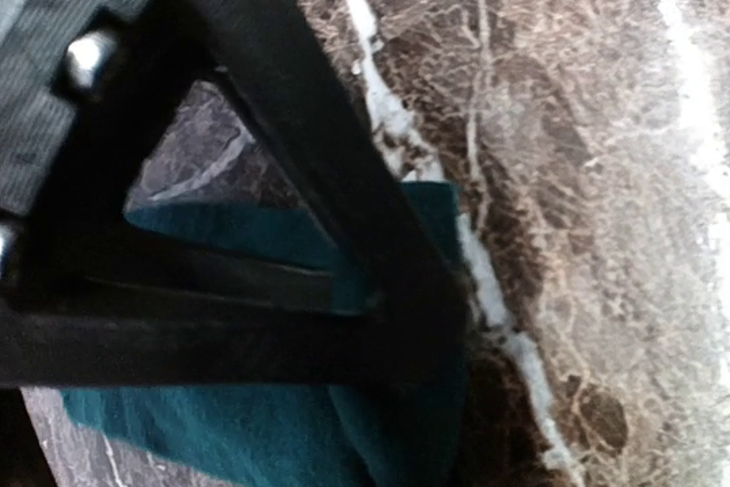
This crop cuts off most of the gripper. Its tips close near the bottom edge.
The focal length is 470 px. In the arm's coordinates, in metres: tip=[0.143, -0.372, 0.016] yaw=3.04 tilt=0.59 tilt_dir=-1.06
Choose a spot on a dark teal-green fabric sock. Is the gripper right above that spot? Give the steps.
Dark teal-green fabric sock: pixel (305, 445)
Spot straight below the gripper: (428, 464)
Gap right in the picture ≈ -0.032 m
Gap up in the picture ≈ 0.000 m
Picture right, in the arm's axes = (cos(yaw), sin(yaw)) = (cos(3.04), sin(3.04)) = (-0.995, 0.101)
Picture up, in the arm's axes = (-sin(yaw), cos(yaw)) = (-0.101, -0.995)
Move = gap right * picture right + gap up * picture up = -0.032 * (-0.995, 0.101) + 0.000 * (-0.101, -0.995) = (0.032, -0.003) m
New position = tip + move = (0.143, -0.372) + (0.032, -0.003) = (0.175, -0.375) m
Distance to move = sqrt(0.032^2 + (-0.003)^2) = 0.032 m
Lined up (within 0.02 m)? 0.032 >= 0.02, so no
